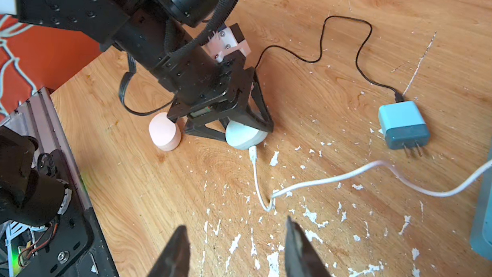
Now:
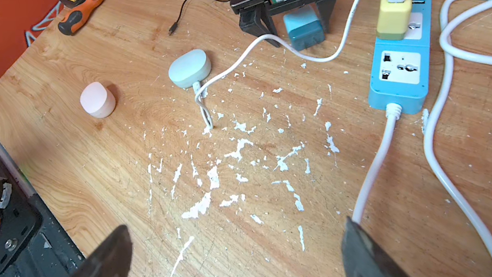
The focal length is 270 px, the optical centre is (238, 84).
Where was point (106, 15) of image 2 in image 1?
hidden
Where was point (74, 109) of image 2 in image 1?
[140, 131]
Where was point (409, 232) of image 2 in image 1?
out of view
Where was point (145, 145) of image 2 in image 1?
[204, 197]
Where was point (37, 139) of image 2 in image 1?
[101, 149]
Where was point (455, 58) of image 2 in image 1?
out of view
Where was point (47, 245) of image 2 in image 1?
[94, 269]
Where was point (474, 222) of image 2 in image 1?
out of view
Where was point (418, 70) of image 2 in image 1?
out of view
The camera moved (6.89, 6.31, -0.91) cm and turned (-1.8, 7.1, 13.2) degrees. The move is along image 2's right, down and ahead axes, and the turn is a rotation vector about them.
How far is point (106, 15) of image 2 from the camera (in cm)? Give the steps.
Match in image 1: hidden, so can't triangulate
Depth ≈ 55.5 cm
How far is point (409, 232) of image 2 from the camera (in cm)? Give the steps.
Match in image 1: out of view, so can't triangulate
Depth ≈ 22.8 cm
